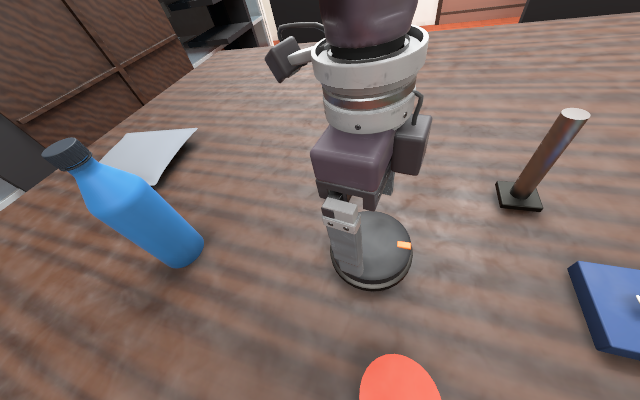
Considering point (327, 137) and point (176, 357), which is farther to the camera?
point (176, 357)

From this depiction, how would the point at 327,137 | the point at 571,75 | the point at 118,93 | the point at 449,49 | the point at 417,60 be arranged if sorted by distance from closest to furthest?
the point at 417,60 → the point at 327,137 → the point at 571,75 → the point at 449,49 → the point at 118,93

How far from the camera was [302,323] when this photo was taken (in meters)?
0.30

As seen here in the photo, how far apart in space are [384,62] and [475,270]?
0.30m

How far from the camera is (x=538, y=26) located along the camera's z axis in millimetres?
745

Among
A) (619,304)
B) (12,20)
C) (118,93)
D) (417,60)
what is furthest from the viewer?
(118,93)

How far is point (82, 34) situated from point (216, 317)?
1.45 m

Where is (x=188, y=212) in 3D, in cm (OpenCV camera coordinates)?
(-25.7, 2.4, 46.4)

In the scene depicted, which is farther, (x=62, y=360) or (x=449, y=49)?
(x=449, y=49)

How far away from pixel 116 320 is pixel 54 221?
0.35 meters

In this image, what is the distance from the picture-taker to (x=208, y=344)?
0.30 metres

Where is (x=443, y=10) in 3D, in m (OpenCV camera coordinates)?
(1.573, -2.414, 3.021)

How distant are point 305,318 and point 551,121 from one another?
0.58 m

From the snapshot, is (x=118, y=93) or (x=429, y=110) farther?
(x=118, y=93)

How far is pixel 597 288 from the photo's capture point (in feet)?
0.83

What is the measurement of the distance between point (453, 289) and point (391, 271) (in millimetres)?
83

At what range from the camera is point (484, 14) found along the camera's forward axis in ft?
9.66

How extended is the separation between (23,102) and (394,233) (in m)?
1.42

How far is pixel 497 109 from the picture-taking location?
51.3cm

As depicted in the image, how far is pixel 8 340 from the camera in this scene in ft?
1.15

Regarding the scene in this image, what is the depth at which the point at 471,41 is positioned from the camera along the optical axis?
29.72 inches

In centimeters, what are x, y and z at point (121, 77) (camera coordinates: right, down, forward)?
(-99.6, -61.4, 119.0)

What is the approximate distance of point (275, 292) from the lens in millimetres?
332
